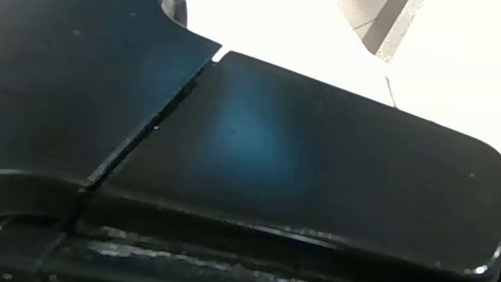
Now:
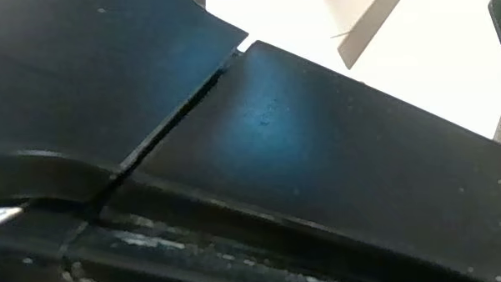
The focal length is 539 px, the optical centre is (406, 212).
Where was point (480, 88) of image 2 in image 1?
out of view
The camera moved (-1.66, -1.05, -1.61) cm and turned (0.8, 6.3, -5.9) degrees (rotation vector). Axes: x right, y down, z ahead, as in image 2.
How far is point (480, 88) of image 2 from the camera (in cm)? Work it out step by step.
Match in image 1: out of view, so can't triangulate
Estimated depth ≈ 77.3 cm
